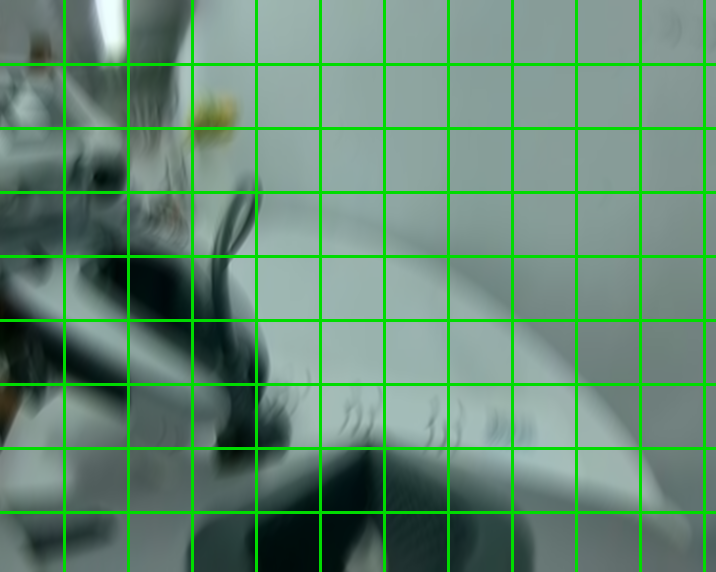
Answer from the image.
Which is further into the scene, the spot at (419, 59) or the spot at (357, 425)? spot at (419, 59)
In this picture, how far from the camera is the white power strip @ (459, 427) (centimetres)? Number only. 12.5
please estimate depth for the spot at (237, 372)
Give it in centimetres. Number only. 10.0
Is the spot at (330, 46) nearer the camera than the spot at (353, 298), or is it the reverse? spot at (353, 298)
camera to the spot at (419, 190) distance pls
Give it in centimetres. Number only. 47.1
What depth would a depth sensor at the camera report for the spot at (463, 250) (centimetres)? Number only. 42.9
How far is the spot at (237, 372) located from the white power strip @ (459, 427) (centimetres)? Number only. 10.4
